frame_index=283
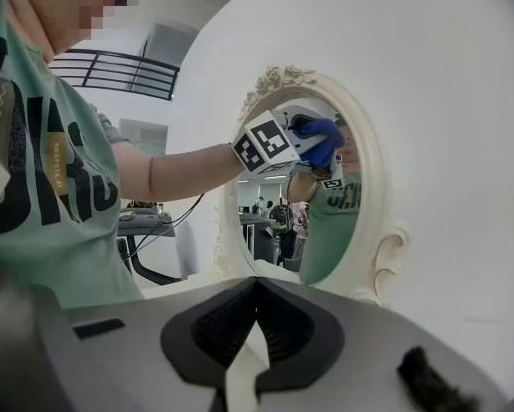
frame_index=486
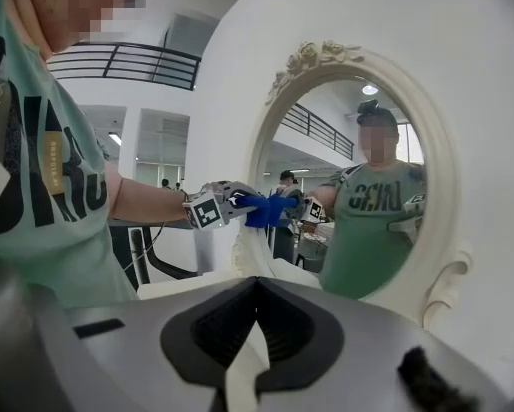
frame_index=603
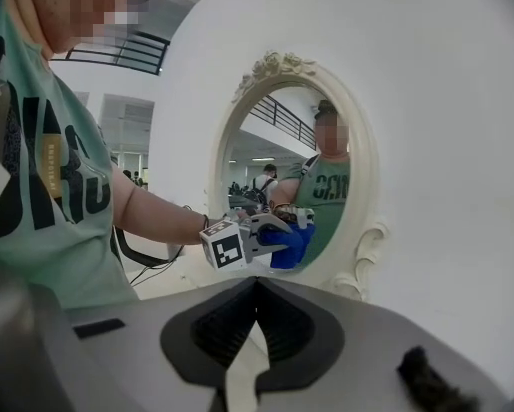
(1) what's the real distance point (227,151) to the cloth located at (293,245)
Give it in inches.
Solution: Approx. 17 inches.
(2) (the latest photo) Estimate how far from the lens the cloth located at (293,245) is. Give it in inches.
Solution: Approx. 13 inches.
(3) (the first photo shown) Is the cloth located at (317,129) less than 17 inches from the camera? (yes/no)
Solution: Yes.
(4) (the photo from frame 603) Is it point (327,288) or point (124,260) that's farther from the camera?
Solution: Point (124,260).
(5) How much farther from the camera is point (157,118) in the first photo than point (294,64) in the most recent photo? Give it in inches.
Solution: 65 inches.
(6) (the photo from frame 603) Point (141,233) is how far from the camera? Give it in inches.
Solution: Approx. 12 inches.
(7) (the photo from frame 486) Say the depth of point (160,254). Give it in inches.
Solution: Approx. 28 inches.
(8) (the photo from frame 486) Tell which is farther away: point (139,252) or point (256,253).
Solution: Point (139,252).
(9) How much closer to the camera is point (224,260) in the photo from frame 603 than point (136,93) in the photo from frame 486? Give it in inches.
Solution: 52 inches.
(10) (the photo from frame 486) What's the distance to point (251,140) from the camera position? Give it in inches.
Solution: Approx. 19 inches.
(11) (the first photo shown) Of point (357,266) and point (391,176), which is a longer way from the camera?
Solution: Point (357,266).
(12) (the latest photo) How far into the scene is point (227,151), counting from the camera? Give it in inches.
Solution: Approx. 22 inches.
